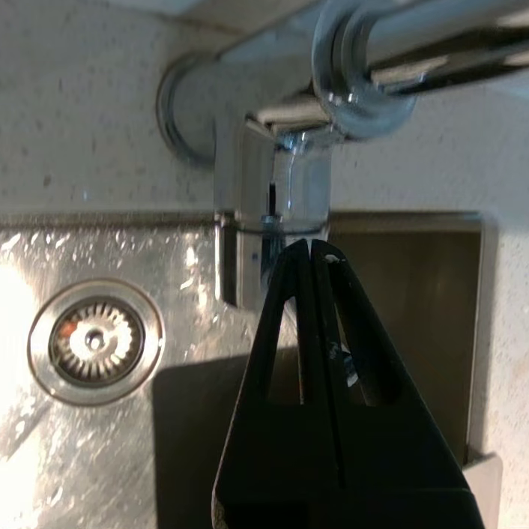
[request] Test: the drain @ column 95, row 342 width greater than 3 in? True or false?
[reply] True.
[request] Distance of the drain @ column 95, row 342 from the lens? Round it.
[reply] Around 42 cm.
